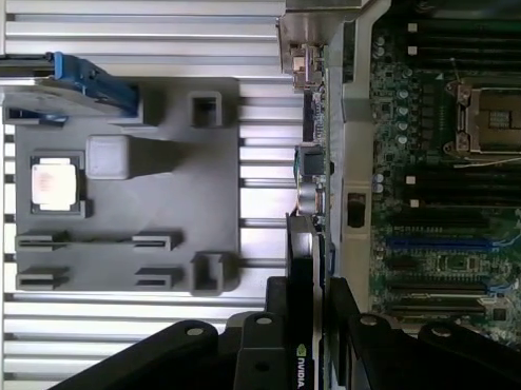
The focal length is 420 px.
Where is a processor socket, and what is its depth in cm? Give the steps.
Position in the image: (501, 116)
Edge pixels: (497, 158), (500, 82)
Size in the image = √((500 − 497)² + (158 − 82)²) = 76 px
Actual size ≈ 6.9 cm
Distance from the camera = focal length × actual size / size in the image = 420 × 6.9 / 76 = 38.1 cm
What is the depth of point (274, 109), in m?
0.40
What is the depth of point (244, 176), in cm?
40.6
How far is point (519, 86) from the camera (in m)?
0.38
